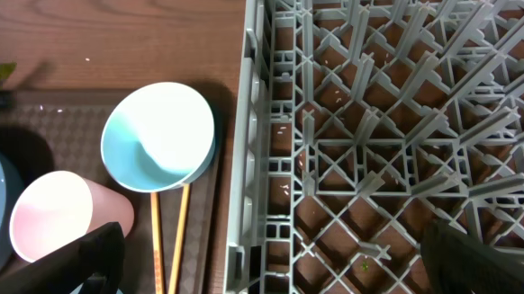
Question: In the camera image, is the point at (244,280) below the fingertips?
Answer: Yes.

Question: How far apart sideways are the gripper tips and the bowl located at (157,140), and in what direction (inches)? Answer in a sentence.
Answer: The horizontal offset in the image from the tool tip to the bowl located at (157,140) is 5.4 inches to the left.

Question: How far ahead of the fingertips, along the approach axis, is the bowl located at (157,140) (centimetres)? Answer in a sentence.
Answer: The axial distance from the jaws to the bowl located at (157,140) is 23.7 centimetres.

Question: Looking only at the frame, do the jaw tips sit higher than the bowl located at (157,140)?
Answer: No.

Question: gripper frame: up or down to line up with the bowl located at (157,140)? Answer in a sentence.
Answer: To aim directly at the bowl located at (157,140), the end effector must shift, in its own frame, down.

